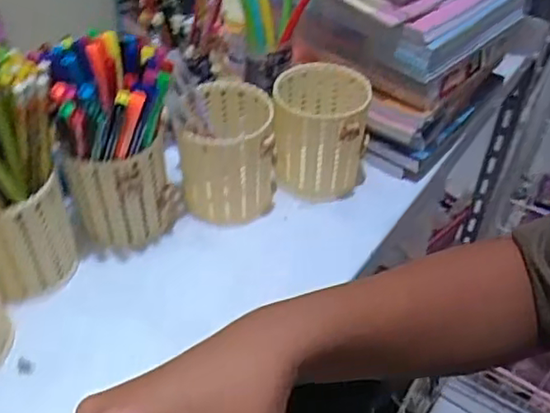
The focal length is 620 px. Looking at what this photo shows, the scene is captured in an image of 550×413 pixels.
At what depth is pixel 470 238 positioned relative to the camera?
1.173 m

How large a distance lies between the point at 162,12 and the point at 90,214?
0.591ft

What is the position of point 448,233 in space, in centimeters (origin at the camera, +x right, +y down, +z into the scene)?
(31.6, 5.0, 112.8)

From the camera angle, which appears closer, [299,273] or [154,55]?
[154,55]

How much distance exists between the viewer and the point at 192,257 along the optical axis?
525mm

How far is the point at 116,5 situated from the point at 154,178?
184.8 centimetres

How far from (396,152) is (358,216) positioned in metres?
0.075

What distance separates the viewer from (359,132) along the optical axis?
1.776 feet

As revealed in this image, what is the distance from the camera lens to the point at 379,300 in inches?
14.57

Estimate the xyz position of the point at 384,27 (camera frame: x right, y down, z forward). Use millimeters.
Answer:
(97, -159, 550)

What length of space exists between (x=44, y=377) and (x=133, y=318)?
0.075 metres

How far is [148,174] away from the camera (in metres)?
0.508

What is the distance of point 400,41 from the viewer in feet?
1.810

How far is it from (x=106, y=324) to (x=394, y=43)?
13.49 inches

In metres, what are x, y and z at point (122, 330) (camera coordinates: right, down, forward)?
(-0.118, 0.096, 0.485)

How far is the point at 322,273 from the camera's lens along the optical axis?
0.537 metres

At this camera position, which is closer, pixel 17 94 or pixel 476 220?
pixel 17 94

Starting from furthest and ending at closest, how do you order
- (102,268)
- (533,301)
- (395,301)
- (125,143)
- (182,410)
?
(102,268) → (125,143) → (533,301) → (395,301) → (182,410)

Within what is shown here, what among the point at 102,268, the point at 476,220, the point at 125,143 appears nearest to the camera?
the point at 125,143

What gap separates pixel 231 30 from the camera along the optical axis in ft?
2.215

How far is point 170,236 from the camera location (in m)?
0.542

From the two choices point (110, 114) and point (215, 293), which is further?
point (215, 293)

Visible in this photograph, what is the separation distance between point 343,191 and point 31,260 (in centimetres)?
28.0
